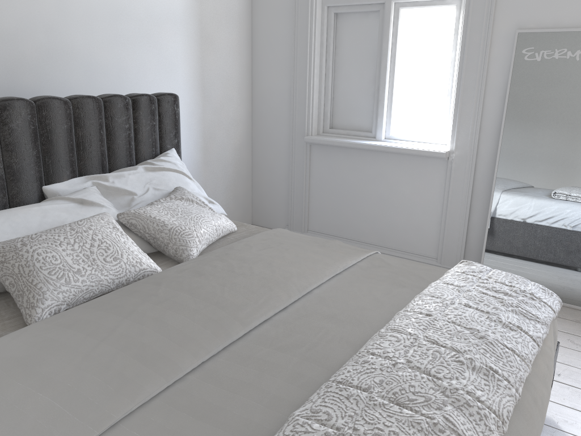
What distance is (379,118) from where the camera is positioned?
3.59 m

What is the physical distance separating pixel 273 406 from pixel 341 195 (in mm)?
2763

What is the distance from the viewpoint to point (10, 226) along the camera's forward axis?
6.28 ft

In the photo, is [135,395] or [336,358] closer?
[135,395]

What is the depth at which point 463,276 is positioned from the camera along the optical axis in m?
1.82

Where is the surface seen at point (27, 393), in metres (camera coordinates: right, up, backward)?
(-0.62, -0.42, -1.19)

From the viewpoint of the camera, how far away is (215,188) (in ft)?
12.9

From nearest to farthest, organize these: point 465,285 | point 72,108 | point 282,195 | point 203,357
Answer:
point 203,357
point 465,285
point 72,108
point 282,195

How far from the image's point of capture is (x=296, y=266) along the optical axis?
6.13 ft

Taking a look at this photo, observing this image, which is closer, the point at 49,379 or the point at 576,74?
the point at 49,379

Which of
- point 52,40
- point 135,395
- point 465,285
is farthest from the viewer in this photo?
point 52,40

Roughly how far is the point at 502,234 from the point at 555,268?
1.15 ft

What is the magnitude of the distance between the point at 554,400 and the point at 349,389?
1.41 m

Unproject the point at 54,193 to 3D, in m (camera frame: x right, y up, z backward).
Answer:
(-1.06, 0.10, -2.26)

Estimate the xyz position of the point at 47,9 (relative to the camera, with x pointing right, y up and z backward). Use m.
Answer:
(-1.27, 1.08, -2.63)

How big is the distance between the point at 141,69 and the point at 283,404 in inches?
102

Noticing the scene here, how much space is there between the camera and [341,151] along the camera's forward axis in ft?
12.3

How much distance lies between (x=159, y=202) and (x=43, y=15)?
4.12 ft

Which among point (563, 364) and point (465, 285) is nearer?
point (465, 285)

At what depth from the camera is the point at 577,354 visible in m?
2.45

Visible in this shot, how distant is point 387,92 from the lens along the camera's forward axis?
3.53 m

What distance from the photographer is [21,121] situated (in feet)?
6.92

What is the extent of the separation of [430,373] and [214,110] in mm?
2965
